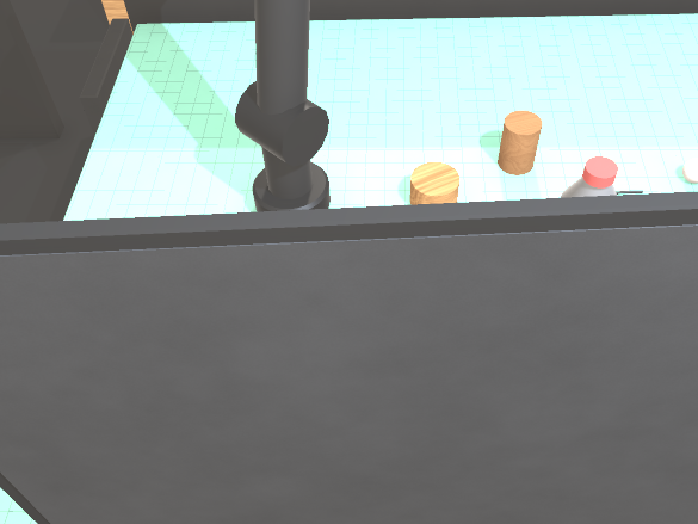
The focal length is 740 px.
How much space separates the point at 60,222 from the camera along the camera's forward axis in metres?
0.259

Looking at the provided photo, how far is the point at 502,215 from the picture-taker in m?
0.254

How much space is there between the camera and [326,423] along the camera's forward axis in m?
0.366

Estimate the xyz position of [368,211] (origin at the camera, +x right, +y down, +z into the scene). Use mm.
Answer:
(6, -17, 256)

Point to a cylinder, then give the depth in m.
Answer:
(434, 184), 0.887 m

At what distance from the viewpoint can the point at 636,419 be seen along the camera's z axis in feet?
1.215

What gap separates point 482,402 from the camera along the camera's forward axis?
35.4 centimetres

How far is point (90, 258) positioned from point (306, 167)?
0.610 metres

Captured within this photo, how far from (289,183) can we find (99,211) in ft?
0.843

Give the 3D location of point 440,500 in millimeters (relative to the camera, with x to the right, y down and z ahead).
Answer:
(55, 143, 448)

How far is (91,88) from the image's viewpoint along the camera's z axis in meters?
1.876

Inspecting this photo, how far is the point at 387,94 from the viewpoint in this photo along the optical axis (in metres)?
1.056

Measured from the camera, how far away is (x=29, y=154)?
2.268 meters
